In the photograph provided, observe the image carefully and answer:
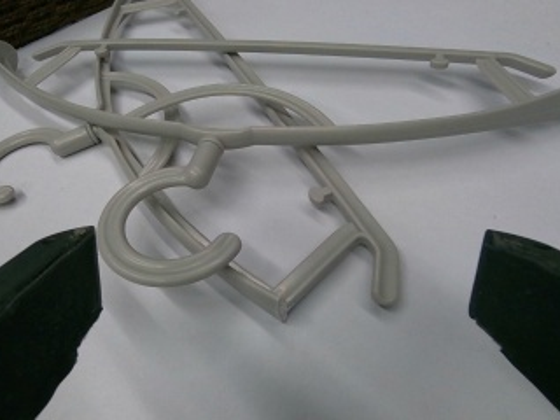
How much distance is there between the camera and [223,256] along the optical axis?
0.144 metres

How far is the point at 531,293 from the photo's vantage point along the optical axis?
0.263ft

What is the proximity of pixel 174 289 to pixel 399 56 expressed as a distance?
0.650ft

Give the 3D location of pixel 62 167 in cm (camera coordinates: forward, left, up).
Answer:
(21.8, 13.2, 2.6)

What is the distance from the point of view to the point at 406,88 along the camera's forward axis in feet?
0.804

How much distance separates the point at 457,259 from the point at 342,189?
5.8cm

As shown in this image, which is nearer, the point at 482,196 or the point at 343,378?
the point at 343,378

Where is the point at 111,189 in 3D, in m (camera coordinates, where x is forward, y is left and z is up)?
(0.204, 0.094, 0.011)

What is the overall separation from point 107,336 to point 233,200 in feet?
0.284

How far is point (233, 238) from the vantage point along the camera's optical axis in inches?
5.85

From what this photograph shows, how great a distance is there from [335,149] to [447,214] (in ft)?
0.218

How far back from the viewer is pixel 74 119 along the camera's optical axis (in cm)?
24.5

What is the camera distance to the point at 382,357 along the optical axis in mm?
143

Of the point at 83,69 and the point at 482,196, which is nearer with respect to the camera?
the point at 482,196

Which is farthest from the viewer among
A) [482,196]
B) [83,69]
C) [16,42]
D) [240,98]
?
[16,42]

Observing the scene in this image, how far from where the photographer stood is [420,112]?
22.9 cm

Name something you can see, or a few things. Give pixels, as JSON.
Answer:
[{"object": "hangers", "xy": [226, 158]}]

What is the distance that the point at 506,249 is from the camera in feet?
0.277
